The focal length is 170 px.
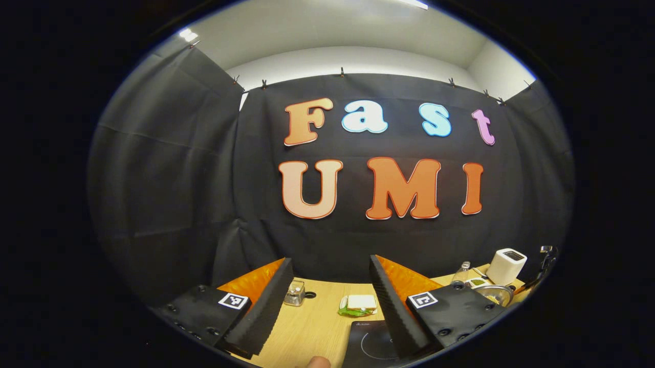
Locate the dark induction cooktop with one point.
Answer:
(371, 342)

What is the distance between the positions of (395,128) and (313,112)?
0.45 metres

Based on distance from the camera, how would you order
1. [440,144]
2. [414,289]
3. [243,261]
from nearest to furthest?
[414,289], [440,144], [243,261]

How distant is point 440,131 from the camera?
65.2 centimetres

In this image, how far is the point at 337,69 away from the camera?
2.845 feet

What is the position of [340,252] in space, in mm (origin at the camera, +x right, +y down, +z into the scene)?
(68, 363, 733)

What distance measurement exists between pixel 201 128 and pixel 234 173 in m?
0.39

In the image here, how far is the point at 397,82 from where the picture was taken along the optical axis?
73.1cm

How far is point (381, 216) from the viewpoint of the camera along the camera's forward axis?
2.277 feet

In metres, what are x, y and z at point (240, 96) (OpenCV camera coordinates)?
(-0.628, -0.749, 0.905)

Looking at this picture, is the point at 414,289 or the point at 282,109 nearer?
the point at 414,289

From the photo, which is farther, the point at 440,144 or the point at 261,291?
the point at 440,144

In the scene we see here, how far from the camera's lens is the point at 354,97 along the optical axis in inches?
30.56

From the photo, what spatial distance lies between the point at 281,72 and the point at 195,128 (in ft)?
4.79

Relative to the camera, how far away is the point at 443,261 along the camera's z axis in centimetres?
61.2

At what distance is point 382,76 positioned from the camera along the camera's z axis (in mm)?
756

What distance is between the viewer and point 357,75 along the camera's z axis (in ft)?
2.60

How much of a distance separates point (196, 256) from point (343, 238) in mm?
717
